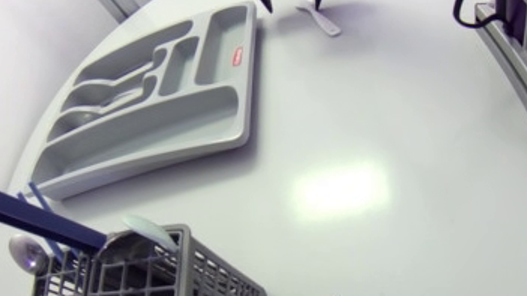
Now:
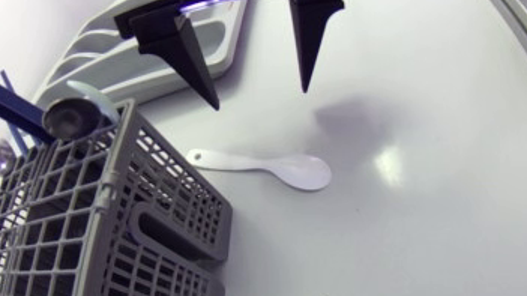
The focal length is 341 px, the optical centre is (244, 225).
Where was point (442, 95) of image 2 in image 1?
[454, 173]
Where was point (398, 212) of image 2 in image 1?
[418, 294]
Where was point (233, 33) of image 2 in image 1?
[246, 103]
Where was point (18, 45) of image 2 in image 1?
[8, 90]
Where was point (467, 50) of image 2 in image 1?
[475, 119]
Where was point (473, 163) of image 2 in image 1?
[483, 242]
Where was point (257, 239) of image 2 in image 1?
out of view
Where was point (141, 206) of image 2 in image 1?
out of view
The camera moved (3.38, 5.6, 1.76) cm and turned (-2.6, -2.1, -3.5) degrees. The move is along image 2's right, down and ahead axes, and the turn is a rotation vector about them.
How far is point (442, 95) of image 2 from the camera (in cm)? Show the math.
In image 1: (454, 173)
Lens distortion: too large to triangulate
Estimated depth ≈ 21.5 cm
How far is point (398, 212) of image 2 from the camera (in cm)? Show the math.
In image 1: (418, 294)
Lens distortion: too large to triangulate
Estimated depth ≈ 19.9 cm
